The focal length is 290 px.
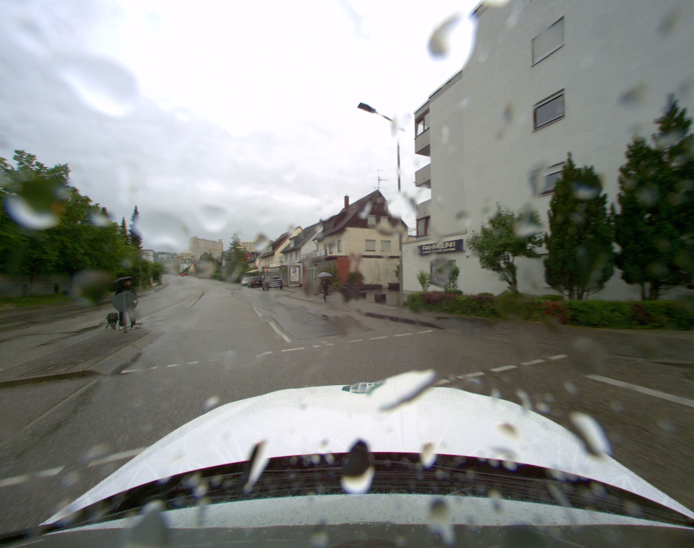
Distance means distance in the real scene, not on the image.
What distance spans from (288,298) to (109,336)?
13.5 meters

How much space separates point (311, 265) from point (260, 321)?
79.1 ft

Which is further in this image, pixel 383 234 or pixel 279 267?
pixel 279 267

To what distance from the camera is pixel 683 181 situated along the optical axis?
6.77m

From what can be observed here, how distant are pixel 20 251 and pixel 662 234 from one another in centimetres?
3153

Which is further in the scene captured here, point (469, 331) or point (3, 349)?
point (3, 349)

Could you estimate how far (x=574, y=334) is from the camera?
21.0ft

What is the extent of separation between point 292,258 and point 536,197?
4180cm

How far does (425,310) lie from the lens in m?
11.4

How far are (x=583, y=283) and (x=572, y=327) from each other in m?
1.57

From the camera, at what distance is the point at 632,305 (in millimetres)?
6744

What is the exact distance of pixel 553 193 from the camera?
8.48m

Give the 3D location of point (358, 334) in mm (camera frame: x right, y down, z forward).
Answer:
(306, 1559, 7733)

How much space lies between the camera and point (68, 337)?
382 inches

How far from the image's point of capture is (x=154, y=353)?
6.85 metres

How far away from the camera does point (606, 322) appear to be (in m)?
7.02

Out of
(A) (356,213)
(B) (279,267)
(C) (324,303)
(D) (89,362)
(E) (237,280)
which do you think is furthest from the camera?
(E) (237,280)

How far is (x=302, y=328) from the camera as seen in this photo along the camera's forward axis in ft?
29.6

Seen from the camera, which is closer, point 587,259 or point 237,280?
point 587,259

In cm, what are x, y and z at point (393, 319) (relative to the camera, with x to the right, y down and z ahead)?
(157, 151, 988)

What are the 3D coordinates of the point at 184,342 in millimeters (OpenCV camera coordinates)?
(-4177, 1759, 7876)

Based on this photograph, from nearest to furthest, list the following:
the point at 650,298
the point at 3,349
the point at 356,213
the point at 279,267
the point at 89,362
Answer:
the point at 89,362 → the point at 650,298 → the point at 3,349 → the point at 356,213 → the point at 279,267

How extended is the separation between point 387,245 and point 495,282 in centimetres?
1922
